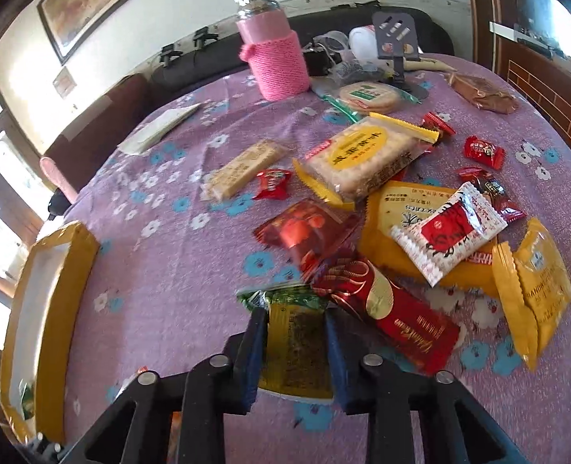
Measured from the camera, the pink-sleeved bottle @ (x=275, y=55) is 10.5 inches away.
Between the pink-sleeved bottle @ (x=275, y=55) and the red wrapper @ (x=386, y=316), the distance is 13.1 inches.
Looking through the camera, the yellow biscuit pack @ (x=362, y=162) is about 6.3 inches away.
For the point at (x=204, y=288) versus the red wrapper @ (x=386, y=316), closer to the camera is the red wrapper @ (x=386, y=316).
Seen from the camera, the point at (x=299, y=298) lies at a depth of 4.3 inches.
The point at (x=303, y=207) is at a depth of 5.4 inches.
Comparing how far the point at (x=414, y=382) and the point at (x=322, y=345) are from the camera, the farther is the point at (x=322, y=345).
Going straight from the yellow biscuit pack @ (x=362, y=162) to the point at (x=299, y=298) covers 4.2 inches.
